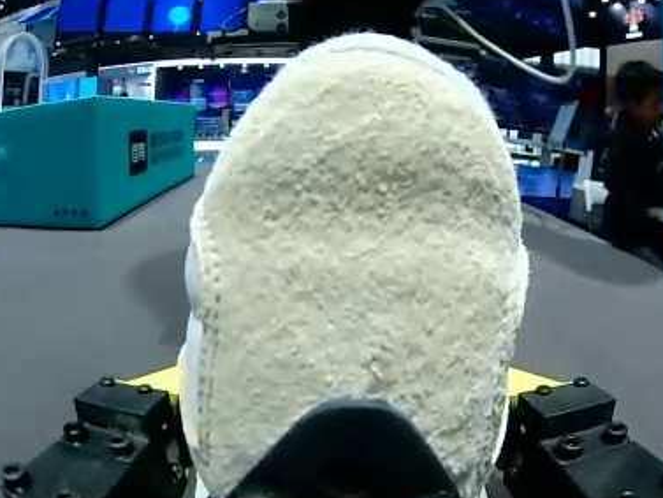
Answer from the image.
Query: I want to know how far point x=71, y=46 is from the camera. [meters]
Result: 4.21 m
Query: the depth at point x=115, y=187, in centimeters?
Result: 36 cm
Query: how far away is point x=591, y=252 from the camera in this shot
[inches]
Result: 14 in
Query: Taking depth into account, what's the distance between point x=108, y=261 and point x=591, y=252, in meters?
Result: 0.49 m
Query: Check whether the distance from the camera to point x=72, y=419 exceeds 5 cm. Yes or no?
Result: yes
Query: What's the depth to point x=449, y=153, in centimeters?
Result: 6 cm
